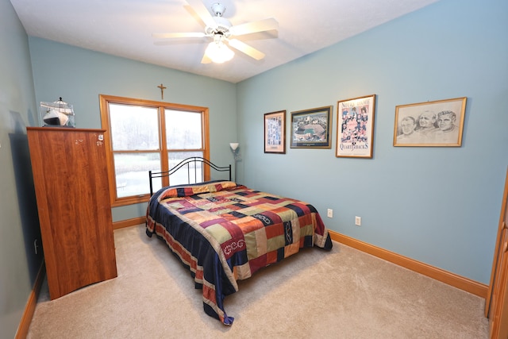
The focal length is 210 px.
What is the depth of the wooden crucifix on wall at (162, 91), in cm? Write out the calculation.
Endpoints: (158, 84), (163, 100)
Physical span ≈ 26.6 cm
Apparent span = √((163 - 158)² + (100 - 84)²) = 17 px
Depth = focal length · physical span / apparent span = 210 · 26.6 / 17 = 328.6 cm
